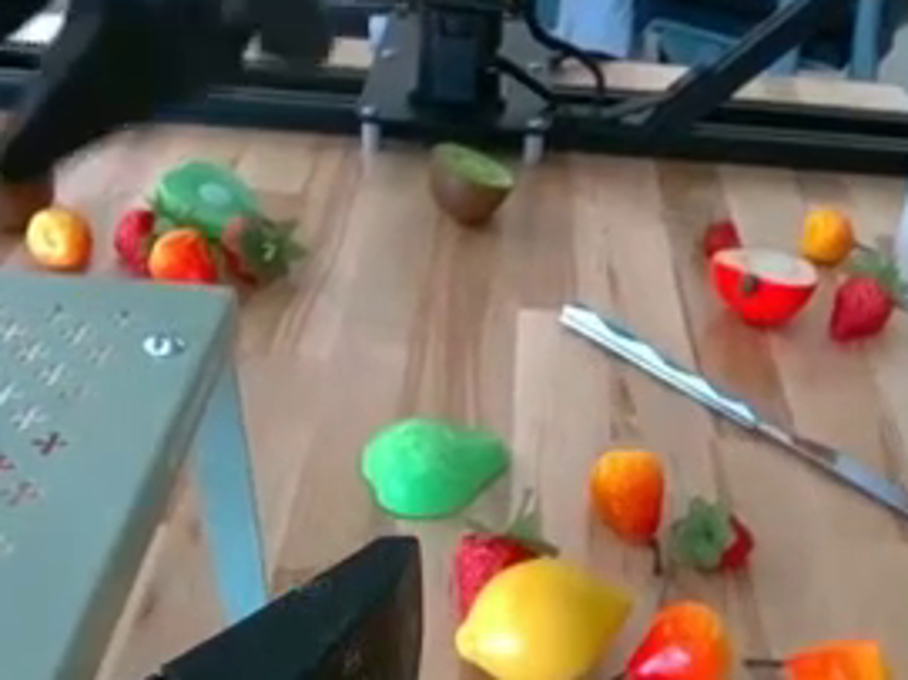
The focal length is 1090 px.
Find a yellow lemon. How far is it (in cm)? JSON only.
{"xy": [551, 611], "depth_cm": 35.8}
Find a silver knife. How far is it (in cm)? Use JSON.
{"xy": [608, 333], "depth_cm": 54.4}
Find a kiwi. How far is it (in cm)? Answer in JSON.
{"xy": [467, 179], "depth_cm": 61.8}
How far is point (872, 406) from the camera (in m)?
0.532
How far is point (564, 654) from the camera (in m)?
0.357
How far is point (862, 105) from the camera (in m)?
0.833
